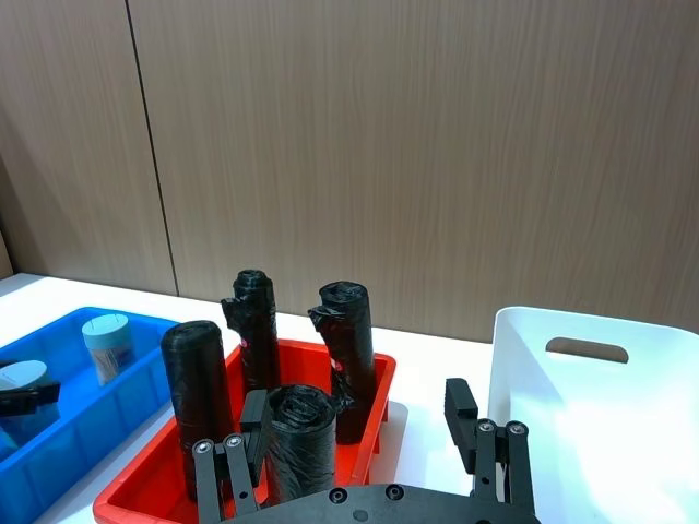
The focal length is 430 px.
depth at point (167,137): 25in
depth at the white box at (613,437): 17in
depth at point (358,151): 22in
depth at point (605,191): 19in
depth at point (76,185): 29in
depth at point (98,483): 15in
